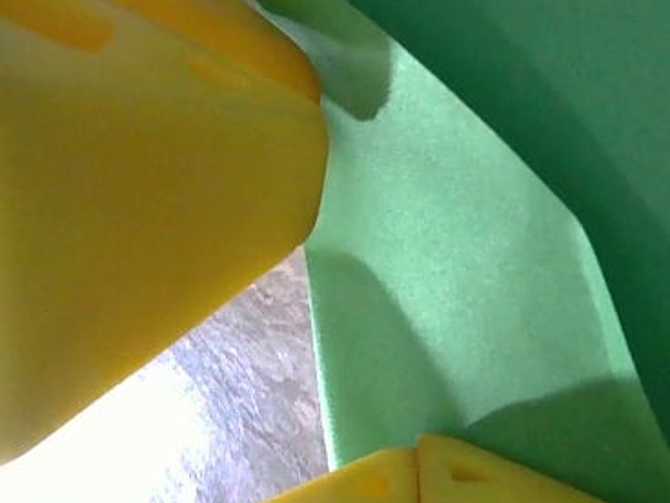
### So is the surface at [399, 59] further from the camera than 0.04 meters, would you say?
yes

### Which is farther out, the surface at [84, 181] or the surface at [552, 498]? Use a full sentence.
In terms of distance to the camera, between the surface at [84, 181] and the surface at [552, 498] the larger belongs to the surface at [552, 498].

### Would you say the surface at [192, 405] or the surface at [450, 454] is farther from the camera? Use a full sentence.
Of the surface at [192, 405] and the surface at [450, 454], the one farther from the camera is the surface at [192, 405].

